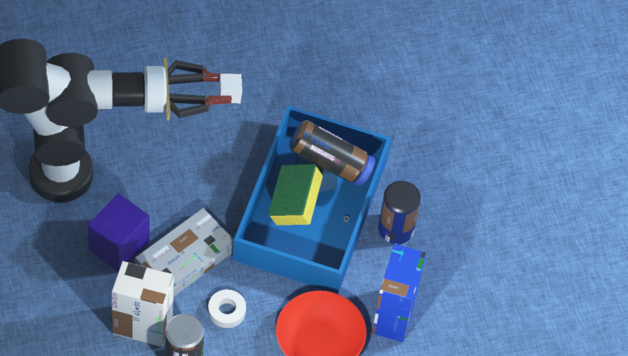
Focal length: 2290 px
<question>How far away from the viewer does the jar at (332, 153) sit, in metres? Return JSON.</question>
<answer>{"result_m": 4.08}</answer>
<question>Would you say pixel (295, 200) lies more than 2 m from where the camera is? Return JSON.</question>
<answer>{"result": true}</answer>
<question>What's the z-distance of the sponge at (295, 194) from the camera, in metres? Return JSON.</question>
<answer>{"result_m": 4.06}</answer>
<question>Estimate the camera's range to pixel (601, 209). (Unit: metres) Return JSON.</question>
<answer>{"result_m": 4.21}</answer>
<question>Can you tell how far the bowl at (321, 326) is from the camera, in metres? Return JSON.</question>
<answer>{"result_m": 4.04}</answer>
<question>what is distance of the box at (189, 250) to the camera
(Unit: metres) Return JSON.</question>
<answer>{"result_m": 4.07}</answer>
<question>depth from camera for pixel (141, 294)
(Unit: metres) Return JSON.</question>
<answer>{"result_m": 3.88}</answer>
